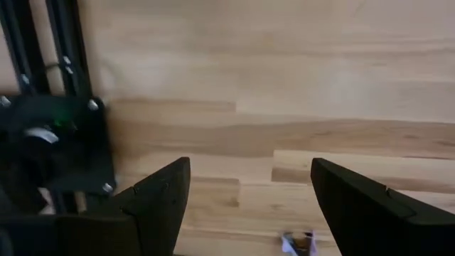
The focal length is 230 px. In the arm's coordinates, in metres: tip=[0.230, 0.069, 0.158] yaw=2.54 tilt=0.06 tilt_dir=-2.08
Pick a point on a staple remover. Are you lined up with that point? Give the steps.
Staple remover: pixel (298, 243)
Going straight down, the gripper lands at: (239, 106)
Error right in the image ≈ 0.086 m
Error up in the image ≈ -0.202 m
Image right, in the arm's axes = (cos(yaw), sin(yaw)) = (cos(2.54), sin(2.54)) = (-0.824, 0.566)
Image up, in the arm's axes = (-sin(yaw), cos(yaw)) = (-0.566, -0.824)
Move = error right × image right + error up × image up = 0.086 × (-0.824, 0.566) + (-0.202) × (-0.566, -0.824) = (0.043, 0.215) m
New position = tip + move = (0.230, 0.069) + (0.043, 0.215) = (0.273, 0.284) m
Distance to move = √(0.043² + 0.215²) = 0.219 m
Lined up (within 0.02 m)? 0.219 ≥ 0.02, so no
